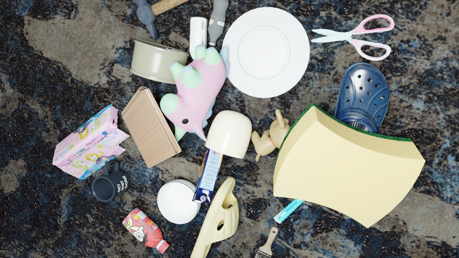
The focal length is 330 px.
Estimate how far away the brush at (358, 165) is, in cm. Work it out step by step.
Edge pixels: (282, 142), (410, 189)
True size across the line of sight: about 27.8 cm
Size in the image = sqrt((410 - 282)^2 + (189 - 142)^2) = 136 px
Distance = focal length * true size / size in the image = 330 * 27.8 / 136 = 67.5 cm
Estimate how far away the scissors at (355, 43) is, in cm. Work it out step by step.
Edge pixels: (310, 40), (390, 52)
True size across the line of sight: about 17.7 cm
Size in the image = sqrt((390 - 310)^2 + (52 - 40)^2) = 81 px
Distance = focal length * true size / size in the image = 330 * 17.7 / 81 = 72.1 cm
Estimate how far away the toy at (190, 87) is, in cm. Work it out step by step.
Edge pixels: (208, 47), (177, 141)
True size across the line of sight: about 22.8 cm
Size in the image = sqrt((208 - 177)^2 + (141 - 47)^2) = 99 px
Distance = focal length * true size / size in the image = 330 * 22.8 / 99 = 76.0 cm
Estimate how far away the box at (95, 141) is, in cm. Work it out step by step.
Edge pixels: (52, 164), (117, 115)
True size across the line of sight: about 22.8 cm
Size in the image = sqrt((117 - 52)^2 + (164 - 115)^2) = 81 px
Distance = focal length * true size / size in the image = 330 * 22.8 / 81 = 92.9 cm
